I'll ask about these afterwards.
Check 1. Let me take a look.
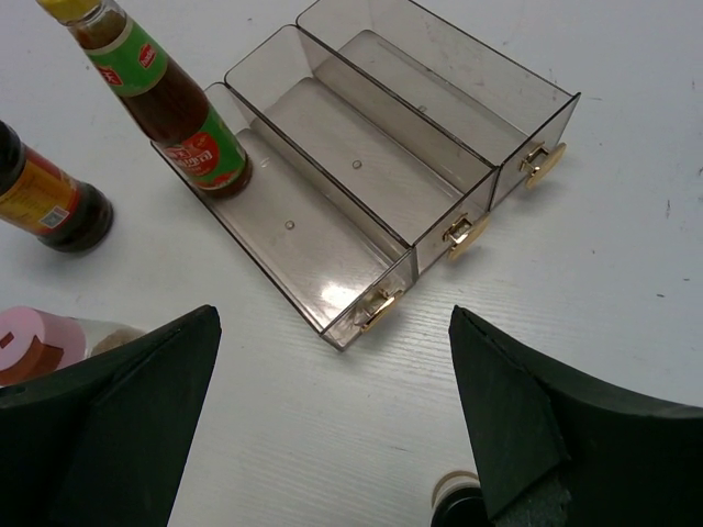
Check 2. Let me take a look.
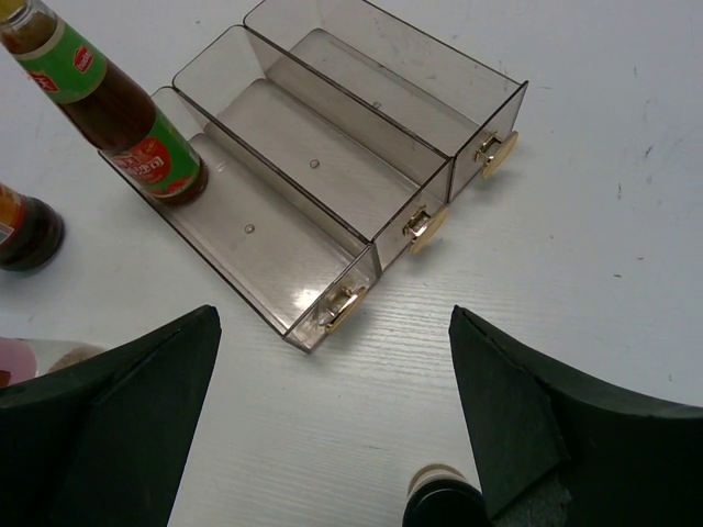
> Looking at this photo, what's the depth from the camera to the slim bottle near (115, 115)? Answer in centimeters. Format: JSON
{"answer_cm": 27.3}
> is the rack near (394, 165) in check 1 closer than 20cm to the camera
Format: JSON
{"answer": false}
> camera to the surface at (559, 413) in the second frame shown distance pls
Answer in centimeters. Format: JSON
{"answer_cm": 7.4}
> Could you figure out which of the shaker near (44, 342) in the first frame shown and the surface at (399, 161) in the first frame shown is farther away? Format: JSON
{"answer": "surface at (399, 161) in the first frame shown"}
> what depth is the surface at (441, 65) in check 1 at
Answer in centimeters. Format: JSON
{"answer_cm": 37.7}
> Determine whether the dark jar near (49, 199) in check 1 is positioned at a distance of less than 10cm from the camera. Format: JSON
{"answer": false}
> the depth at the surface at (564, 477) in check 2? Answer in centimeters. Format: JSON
{"answer_cm": 7.2}
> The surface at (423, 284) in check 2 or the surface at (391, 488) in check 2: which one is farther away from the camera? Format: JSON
{"answer": "surface at (423, 284) in check 2"}
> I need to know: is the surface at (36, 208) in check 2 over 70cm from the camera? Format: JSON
{"answer": false}
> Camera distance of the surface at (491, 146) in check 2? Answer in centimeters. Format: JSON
{"answer_cm": 30.8}
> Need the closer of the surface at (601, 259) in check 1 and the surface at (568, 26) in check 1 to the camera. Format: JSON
{"answer": "surface at (601, 259) in check 1"}
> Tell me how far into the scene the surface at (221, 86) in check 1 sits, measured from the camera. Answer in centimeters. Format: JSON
{"answer_cm": 35.2}
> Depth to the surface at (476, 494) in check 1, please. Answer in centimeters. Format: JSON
{"answer_cm": 18.6}
